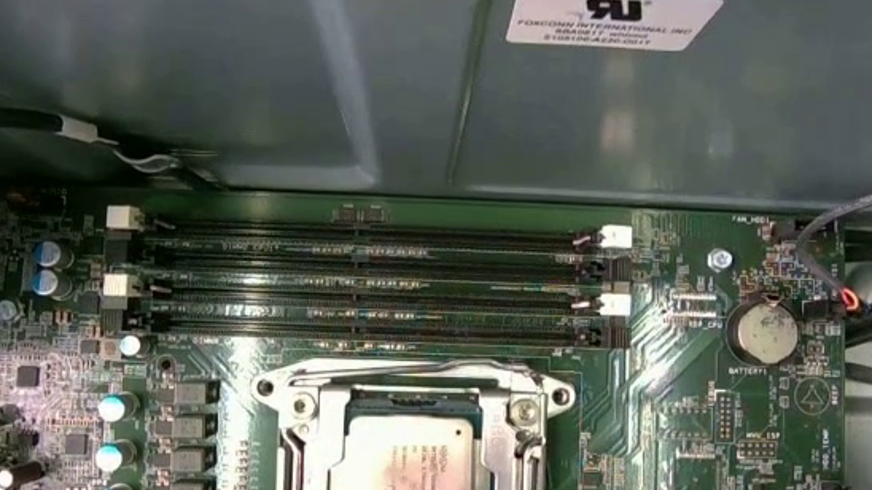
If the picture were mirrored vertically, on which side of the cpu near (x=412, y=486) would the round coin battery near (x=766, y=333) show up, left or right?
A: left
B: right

B

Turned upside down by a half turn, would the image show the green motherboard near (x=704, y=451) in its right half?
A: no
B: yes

A

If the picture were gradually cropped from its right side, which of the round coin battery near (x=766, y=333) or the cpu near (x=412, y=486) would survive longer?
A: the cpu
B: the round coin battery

A

